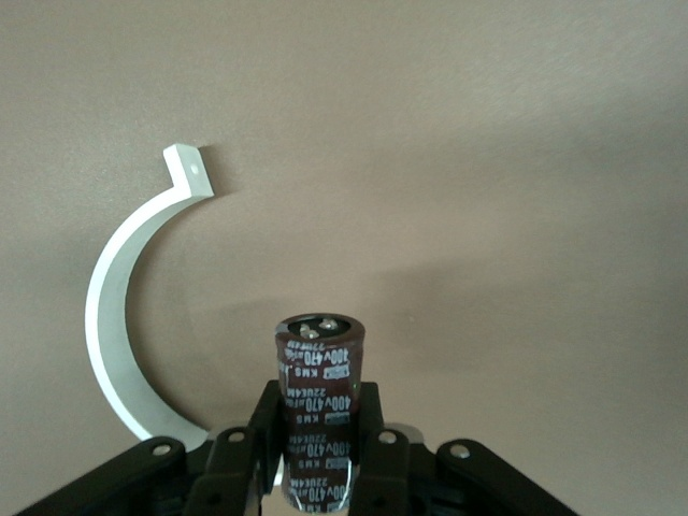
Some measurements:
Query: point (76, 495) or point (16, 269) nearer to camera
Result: Point (76, 495).
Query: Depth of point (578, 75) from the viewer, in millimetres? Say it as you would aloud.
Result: One hundred ninety-eight millimetres.
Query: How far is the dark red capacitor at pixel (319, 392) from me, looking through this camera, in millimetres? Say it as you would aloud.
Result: One hundred twenty-eight millimetres.
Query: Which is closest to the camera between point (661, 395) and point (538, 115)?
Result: Point (538, 115).
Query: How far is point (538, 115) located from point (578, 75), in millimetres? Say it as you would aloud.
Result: Twenty-five millimetres.
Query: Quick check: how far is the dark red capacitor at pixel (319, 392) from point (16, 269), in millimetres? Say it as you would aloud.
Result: Two hundred eight millimetres.
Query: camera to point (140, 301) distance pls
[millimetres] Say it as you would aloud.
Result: Two hundred thirty-two millimetres.
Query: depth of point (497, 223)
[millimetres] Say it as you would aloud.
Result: Two hundred fifteen millimetres.
